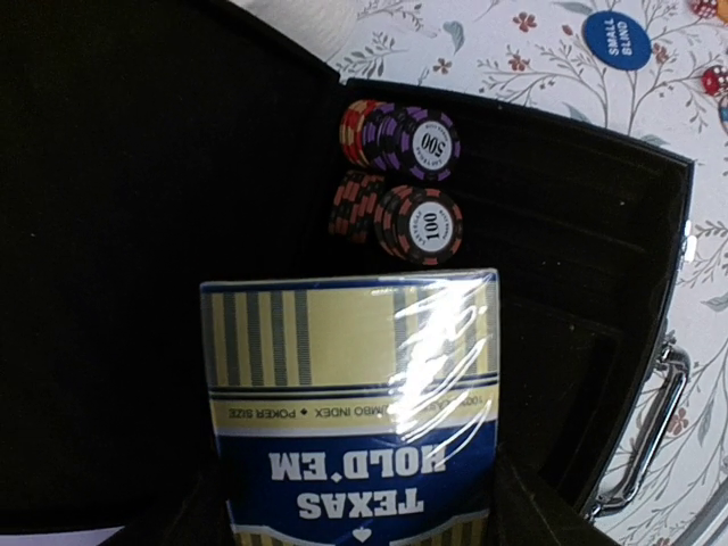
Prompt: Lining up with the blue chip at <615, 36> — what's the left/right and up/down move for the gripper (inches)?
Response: Right by 6.5 inches, up by 5.7 inches

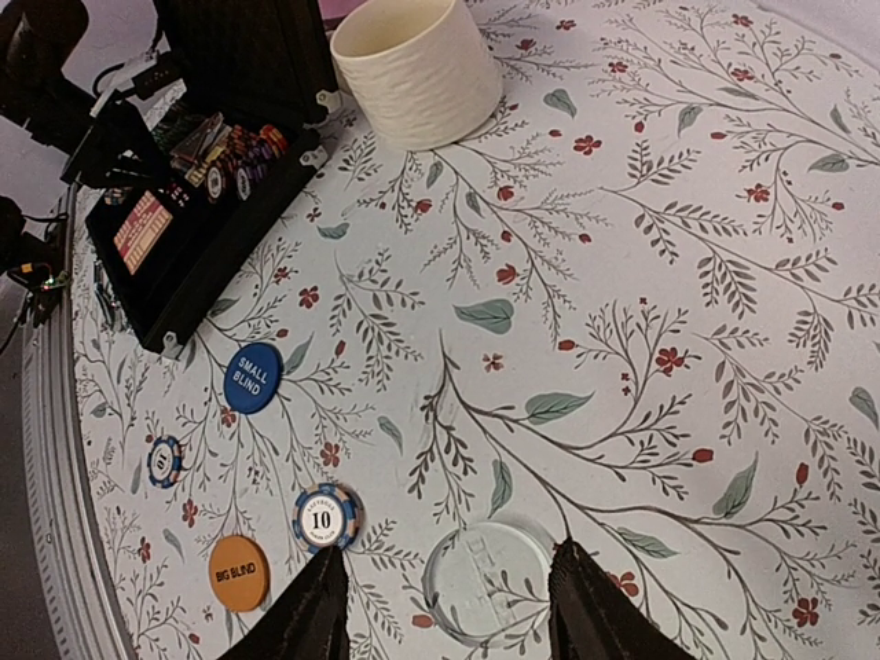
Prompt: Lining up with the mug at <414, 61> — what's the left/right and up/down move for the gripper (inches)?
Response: Left by 0.6 inches, up by 4.9 inches

